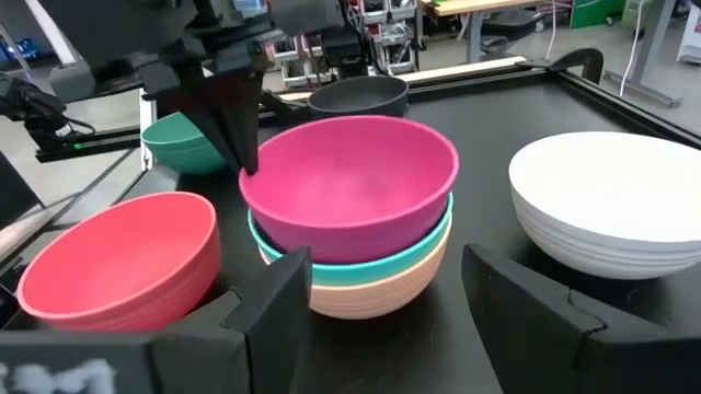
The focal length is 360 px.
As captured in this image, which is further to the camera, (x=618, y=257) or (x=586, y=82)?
(x=586, y=82)

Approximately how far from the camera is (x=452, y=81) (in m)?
0.654

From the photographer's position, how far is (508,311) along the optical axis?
8.0cm

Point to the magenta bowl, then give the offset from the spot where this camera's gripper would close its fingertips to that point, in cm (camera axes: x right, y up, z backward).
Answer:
[351, 187], offset (-1.0, 2.7, -20.5)

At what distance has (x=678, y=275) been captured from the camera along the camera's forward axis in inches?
10.51

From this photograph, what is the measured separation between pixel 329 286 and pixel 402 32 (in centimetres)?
184.8

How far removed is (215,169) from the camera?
1.667ft

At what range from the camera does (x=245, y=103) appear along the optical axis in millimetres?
239

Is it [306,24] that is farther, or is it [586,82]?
[586,82]

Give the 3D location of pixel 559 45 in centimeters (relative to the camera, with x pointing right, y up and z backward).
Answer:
(174.7, 127.4, -294.9)

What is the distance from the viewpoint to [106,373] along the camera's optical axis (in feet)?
0.119

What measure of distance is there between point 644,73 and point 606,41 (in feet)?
3.165

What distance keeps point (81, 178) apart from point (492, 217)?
2762 mm

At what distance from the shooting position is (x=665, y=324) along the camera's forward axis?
239 millimetres

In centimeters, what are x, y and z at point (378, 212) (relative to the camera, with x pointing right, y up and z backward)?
(2.4, -1.3, -30.5)

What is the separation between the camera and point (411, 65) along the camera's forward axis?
78.17 inches

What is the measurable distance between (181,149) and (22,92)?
375 mm

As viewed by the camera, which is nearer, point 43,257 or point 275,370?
point 275,370
